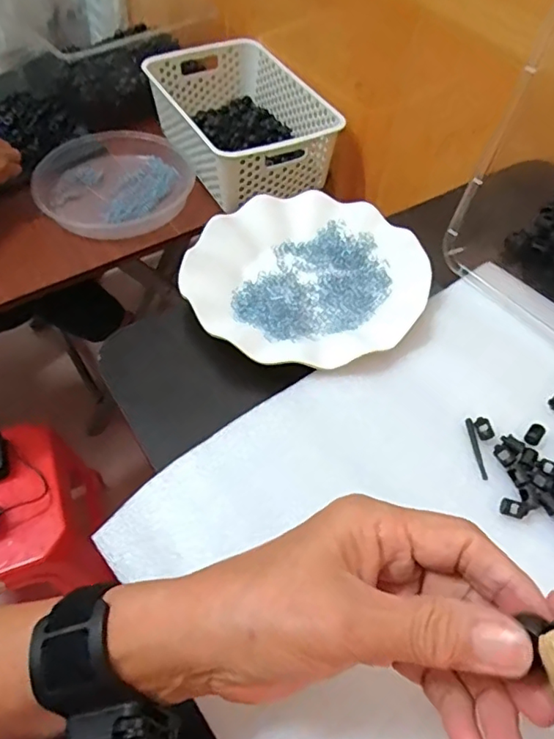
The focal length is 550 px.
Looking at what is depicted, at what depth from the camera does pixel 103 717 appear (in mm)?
220

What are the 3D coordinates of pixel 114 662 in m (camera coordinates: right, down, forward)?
(-0.064, 0.115, 0.216)

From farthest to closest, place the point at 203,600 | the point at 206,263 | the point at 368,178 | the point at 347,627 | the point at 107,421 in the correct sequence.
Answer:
the point at 107,421
the point at 368,178
the point at 206,263
the point at 203,600
the point at 347,627

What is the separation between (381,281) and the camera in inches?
17.18

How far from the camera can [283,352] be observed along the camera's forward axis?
39.0 cm

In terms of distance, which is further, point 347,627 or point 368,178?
point 368,178

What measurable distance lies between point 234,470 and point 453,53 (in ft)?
2.21

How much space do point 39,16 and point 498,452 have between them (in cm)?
164.6

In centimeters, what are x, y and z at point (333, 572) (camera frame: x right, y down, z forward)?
(2.1, 7.4, 20.2)

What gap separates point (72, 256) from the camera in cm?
75.9

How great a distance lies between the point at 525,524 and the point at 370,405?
116 mm

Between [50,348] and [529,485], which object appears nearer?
[529,485]

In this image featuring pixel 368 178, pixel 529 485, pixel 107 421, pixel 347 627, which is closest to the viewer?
pixel 347 627

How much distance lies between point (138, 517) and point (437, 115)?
714mm

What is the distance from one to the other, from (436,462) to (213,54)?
33.70 inches

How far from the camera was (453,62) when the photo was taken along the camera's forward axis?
738 mm

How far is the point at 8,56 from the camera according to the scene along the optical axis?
136.9cm

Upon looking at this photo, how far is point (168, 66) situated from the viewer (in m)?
0.90

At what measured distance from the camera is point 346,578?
0.656 ft

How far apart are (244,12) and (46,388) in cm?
93.7

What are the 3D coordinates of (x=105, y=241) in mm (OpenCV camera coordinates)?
(-244, -182, 780)

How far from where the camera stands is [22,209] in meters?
0.81

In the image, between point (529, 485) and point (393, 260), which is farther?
point (393, 260)
